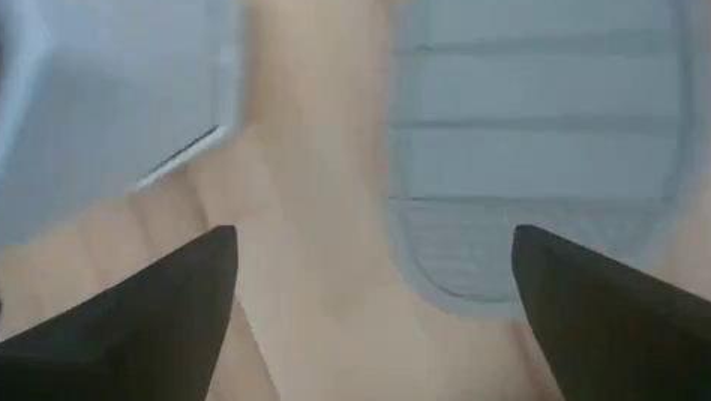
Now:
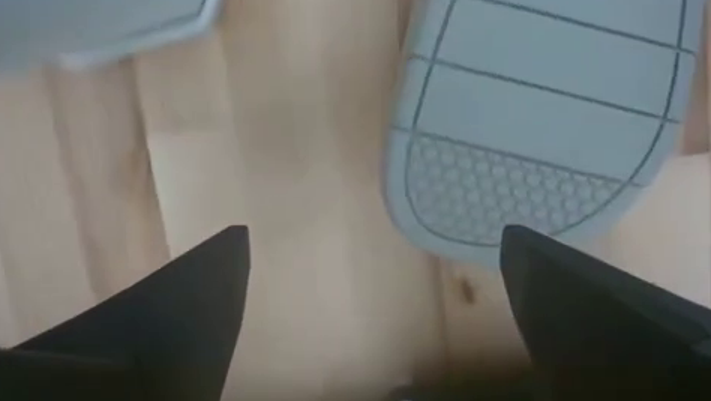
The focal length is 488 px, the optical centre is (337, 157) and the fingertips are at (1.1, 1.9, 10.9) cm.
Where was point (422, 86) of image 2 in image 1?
[396, 151]
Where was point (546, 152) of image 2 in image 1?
[553, 188]
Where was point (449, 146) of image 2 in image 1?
[444, 206]
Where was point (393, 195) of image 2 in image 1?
[402, 263]
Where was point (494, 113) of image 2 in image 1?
[482, 162]
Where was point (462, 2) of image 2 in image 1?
[419, 59]
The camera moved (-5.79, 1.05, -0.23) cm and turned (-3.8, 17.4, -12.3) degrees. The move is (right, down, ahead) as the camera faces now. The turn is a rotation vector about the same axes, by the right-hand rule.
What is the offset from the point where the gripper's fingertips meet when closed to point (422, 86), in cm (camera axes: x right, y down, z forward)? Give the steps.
Match in image 1: (396, 151)
Lens distortion: small
With the camera's turn undone = (396, 151) rotated by (3.8, -17.4, 12.3) degrees = (251, 115)
Shift in x = 251 - 422 = -171 px
Pixels from centre = 251 - 337 = -86 px
Depth = (focal length * move right - pixels from centre * move ahead) / shift = (488 * (-5.79) - (-86) * (-0.23)) / (-171) = (-2825.52 - 19.78) / (-171) = -2845.3 / (-171) = 16.6 cm
Right of the camera = (x - centre x) * depth / focal length = (422 - 337) * 16.6 / 488 = 2.9 cm
Down from the camera = (y - centre y) * depth / focal length = (86 - 157) * 16.6 / 488 = -2.4 cm
From the fingertips = (right, down, depth) - fingertips = (2.9, -2.4, 16.6) - (1.1, 1.9, 10.9) = (1.8, -4.3, 5.7) cm
Would closing now pinch that exact spot? no
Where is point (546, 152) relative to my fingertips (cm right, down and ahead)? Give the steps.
Match in image 1: (553, 188)
Lens distortion: small
With the camera's turn undone = (553, 188) rotated by (3.8, -17.4, 12.3) degrees = (386, 181)
Shift in x = 386 - 546 = -160 px
Pixels from centre = 386 - 337 = 49 px
Depth = (focal length * move right - pixels from centre * move ahead) / shift = (488 * (-5.79) - 49 * (-0.23)) / (-160) = (-2825.52 - (-11.27)) / (-160) = -2814.25 / (-160) = 17.6 cm
Right of the camera = (x - centre x) * depth / focal length = (546 - 337) * 17.6 / 488 = 7.5 cm
Down from the camera = (y - centre y) * depth / focal length = (152 - 157) * 17.6 / 488 = -0.2 cm
From the fingertips = (right, down, depth) - fingertips = (7.5, -0.2, 17.6) - (1.1, 1.9, 10.9) = (6.4, -2.1, 6.7) cm
Would closing now pinch that exact spot? no
